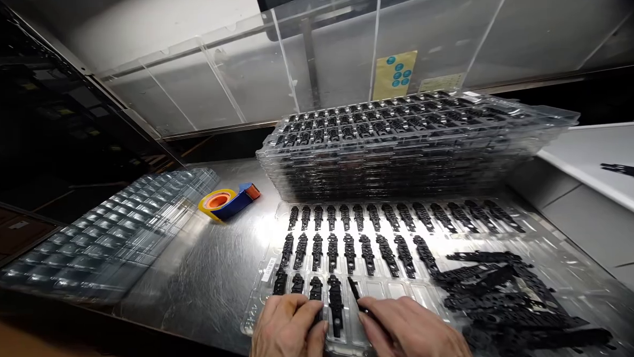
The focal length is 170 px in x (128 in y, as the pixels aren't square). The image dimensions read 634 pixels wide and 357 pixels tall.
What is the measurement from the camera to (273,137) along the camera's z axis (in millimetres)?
410

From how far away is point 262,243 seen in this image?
35.5 cm

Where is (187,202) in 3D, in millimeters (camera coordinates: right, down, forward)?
(-390, 97, 449)

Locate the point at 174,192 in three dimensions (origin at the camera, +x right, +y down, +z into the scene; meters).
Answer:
(-0.441, 0.057, 0.460)

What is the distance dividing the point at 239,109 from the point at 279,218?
508mm

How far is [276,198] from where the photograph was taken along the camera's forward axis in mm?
479

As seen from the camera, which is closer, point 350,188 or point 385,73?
point 350,188

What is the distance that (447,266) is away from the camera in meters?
0.291

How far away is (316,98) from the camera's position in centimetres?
56.0

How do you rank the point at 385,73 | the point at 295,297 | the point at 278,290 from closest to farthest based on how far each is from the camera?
the point at 295,297 < the point at 278,290 < the point at 385,73

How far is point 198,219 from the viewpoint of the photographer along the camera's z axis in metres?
0.483

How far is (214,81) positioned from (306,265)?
70.2 cm

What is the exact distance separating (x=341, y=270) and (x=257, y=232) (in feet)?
0.693

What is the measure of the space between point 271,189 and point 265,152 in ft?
0.666

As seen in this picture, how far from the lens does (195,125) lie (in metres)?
0.624

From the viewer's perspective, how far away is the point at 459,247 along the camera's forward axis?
321mm

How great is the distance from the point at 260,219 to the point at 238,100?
1.687 ft

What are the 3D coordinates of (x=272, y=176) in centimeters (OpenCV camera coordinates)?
(-11.3, -0.7, 41.2)

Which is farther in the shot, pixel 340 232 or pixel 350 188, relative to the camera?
pixel 350 188

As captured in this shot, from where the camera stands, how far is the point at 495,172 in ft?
1.266

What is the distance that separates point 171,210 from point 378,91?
0.734m

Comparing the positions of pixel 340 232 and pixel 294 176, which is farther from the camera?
pixel 294 176

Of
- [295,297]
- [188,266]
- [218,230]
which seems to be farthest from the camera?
[218,230]
